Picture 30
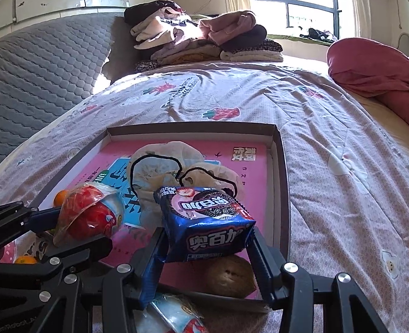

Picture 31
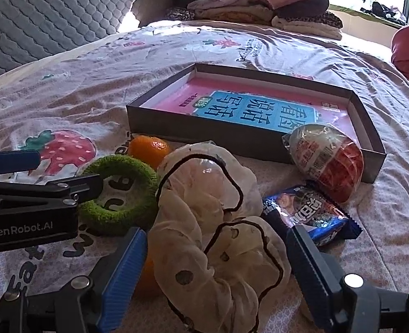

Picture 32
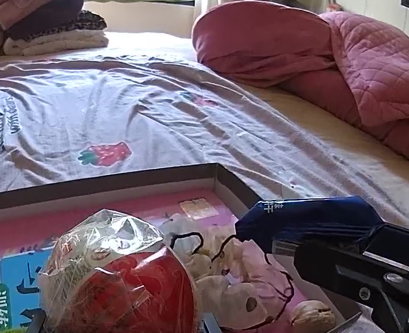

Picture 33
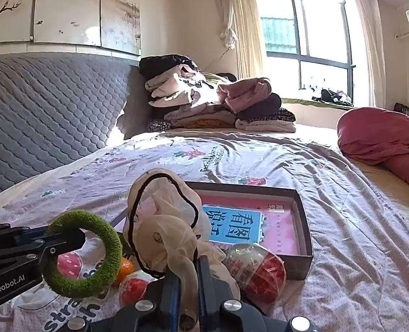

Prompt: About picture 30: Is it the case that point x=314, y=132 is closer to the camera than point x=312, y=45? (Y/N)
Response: Y

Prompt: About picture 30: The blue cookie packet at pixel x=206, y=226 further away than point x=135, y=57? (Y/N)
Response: N

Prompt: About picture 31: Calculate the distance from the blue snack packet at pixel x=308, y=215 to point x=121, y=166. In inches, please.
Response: approx. 6.3 inches

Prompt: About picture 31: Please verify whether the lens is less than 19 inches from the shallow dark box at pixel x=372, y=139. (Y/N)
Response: Y

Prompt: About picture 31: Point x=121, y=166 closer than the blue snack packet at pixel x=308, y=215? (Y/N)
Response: N

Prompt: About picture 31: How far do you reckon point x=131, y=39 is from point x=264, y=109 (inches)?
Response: approx. 24.5 inches

